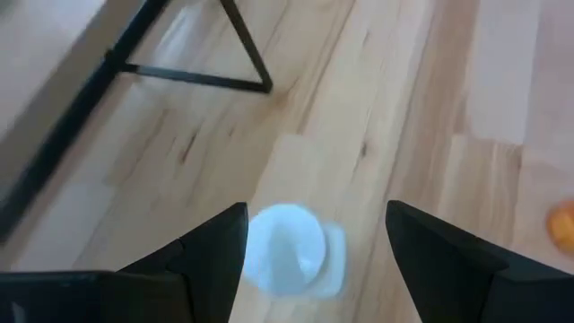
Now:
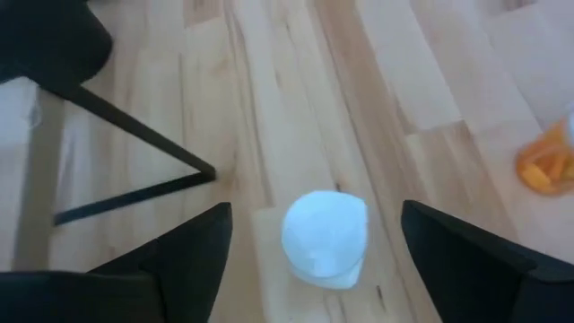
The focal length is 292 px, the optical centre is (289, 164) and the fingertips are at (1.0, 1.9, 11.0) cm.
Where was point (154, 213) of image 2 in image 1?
[208, 101]
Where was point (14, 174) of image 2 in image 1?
out of view
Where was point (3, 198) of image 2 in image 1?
out of view
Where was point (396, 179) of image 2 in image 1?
[420, 166]
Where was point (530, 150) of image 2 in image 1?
[570, 207]
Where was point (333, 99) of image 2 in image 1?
[405, 75]
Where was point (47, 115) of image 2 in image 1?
out of view
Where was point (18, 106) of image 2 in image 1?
out of view
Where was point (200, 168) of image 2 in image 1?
[263, 79]
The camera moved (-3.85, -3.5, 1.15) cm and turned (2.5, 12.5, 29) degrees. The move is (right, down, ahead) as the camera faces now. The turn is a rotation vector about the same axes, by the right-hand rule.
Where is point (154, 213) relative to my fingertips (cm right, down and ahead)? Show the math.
Same point in image 1: (208, 101)
Lens distortion: small
Corrected for the turn = (208, 101) rotated by (-2.5, -12.5, -29) degrees = (117, 176)
Parallax in x = 117 − 154 = -37 px
Pixels from centre = 117 − 289 = -172 px
Depth = (focal length × move right − pixels from centre × move ahead) / parallax = (292 × (-3.85) − (-172) × 1.15) / (-37) = (-1124.2 − (-197.8)) / (-37) = -926.4 / (-37) = 25.0 cm
Right of the camera = (x − centre x) × depth / focal length = (154 − 289) × 25.0 / 292 = -11.6 cm
Down from the camera = (y − centre y) × depth / focal length = (213 − 164) × 25.0 / 292 = 4.2 cm
From the fingertips = (right, down, depth) − fingertips = (-11.6, 4.2, 25.0) − (1.0, 1.9, 11.0) = (-12.6, 2.3, 14.0) cm
Between the fingers? no
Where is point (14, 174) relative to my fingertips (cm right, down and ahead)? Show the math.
Same point in image 1: out of view, so can't triangulate
Depth ≈ 10.2 cm
Right of the camera ≈ -9.8 cm
Down from the camera ≈ 0.3 cm
From the fingertips = (right, down, depth) − fingertips = (-9.8, 0.3, 10.2) − (1.0, 1.9, 11.0) = (-10.8, -1.6, -0.8) cm
Between the fingers? no
